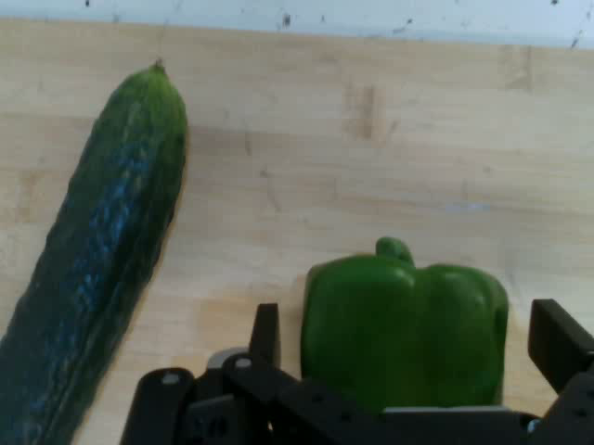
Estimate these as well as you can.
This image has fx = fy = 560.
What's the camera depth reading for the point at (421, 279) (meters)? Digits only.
0.164

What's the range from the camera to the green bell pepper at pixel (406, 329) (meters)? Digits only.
0.161

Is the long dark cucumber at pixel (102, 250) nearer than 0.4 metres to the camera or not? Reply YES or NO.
YES.

